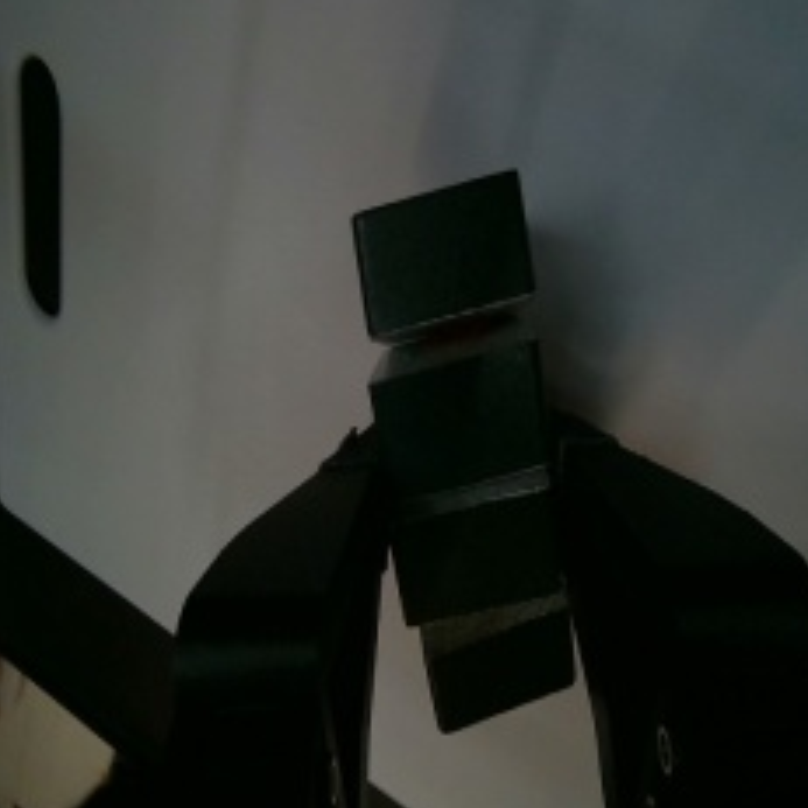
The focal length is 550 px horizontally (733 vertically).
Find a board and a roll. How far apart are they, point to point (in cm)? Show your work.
Board: pixel (683, 138), depth ≈ 14.8 cm
Roll: pixel (452, 260), depth ≈ 11.2 cm
Gap in the image plane ≈ 7.1 cm
Depth gap = 14.8 - 11.2 = 3.6 cm
Distance = √(gap in the image plane² + depth gap²) = √(7.1² + 3.6²) = 8.0 cm
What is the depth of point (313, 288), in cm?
20.1
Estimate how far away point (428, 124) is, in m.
0.17
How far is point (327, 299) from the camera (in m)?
0.20
